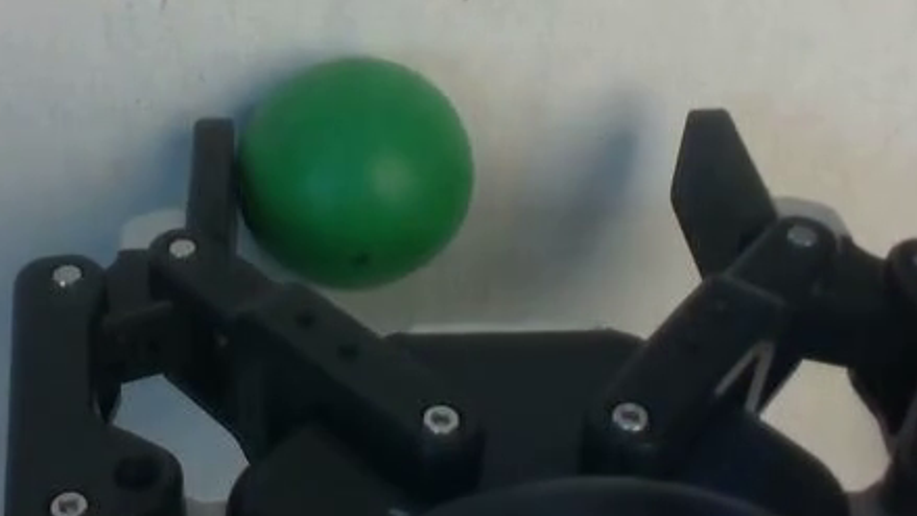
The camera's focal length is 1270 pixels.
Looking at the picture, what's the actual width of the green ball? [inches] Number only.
1.6
